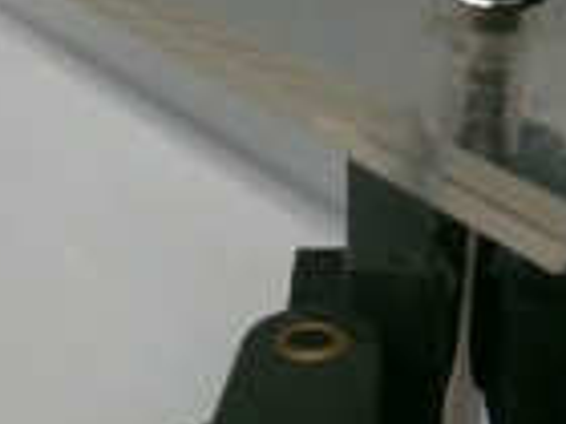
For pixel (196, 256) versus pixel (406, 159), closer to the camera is pixel (406, 159).
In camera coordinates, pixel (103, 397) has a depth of 0.146 m.
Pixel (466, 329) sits 0.087 m from the camera.
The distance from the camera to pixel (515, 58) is 0.075 m.
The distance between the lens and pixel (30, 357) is 0.153 m.
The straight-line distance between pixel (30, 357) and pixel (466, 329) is 0.091 m.
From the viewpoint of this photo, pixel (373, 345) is 0.072 m away.
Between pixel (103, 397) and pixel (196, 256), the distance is 0.028 m.
